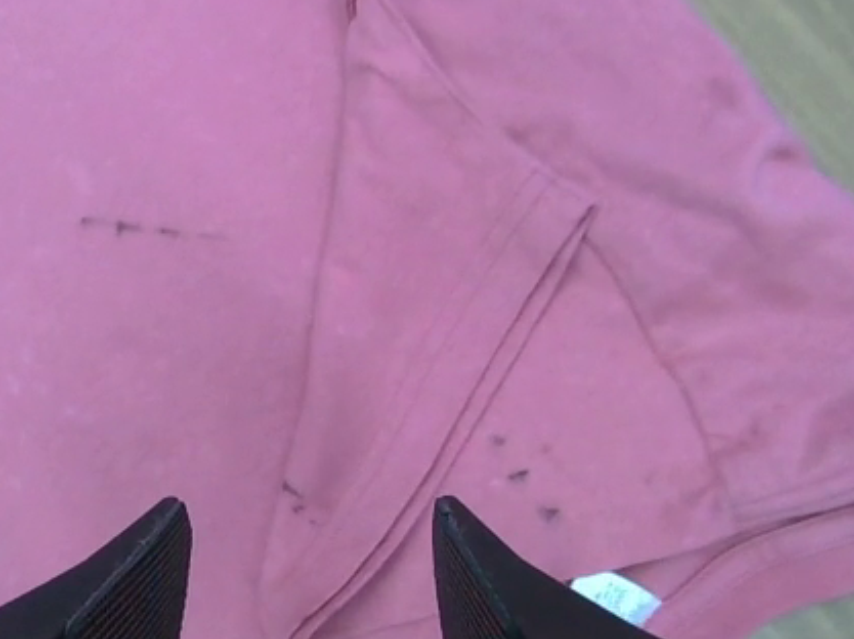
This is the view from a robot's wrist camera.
- How far forward is the tag near (627, 594), measured from the fingertips along where the gripper points?
1. 8.0 centimetres 2. 0.8 centimetres 3. 1.8 centimetres 4. 3.8 centimetres
- 4.
- can u tell if the tag near (627, 594) is left or right of gripper
1. right 2. left
- 1.
- What is the separation between the fingertips and the pink cloth near (300, 226)?
1. 28.8 centimetres 2. 15.0 centimetres 3. 7.8 centimetres
- 2.
